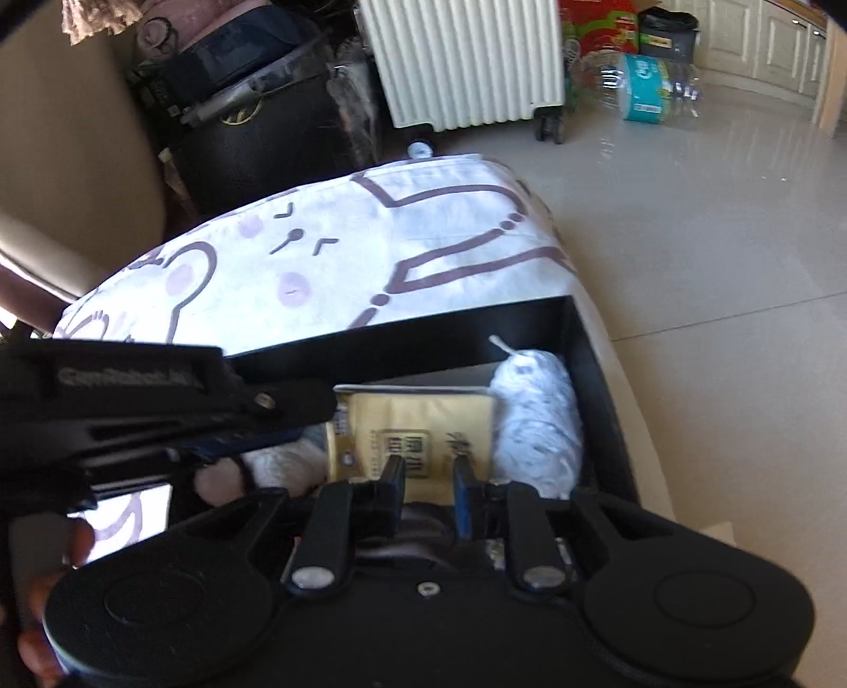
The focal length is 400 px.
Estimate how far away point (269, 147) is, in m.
0.591
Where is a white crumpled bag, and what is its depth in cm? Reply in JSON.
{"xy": [535, 424], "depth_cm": 16.1}
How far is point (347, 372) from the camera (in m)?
0.205
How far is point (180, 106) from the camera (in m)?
0.582
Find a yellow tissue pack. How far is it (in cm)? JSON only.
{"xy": [419, 424], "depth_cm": 16.8}
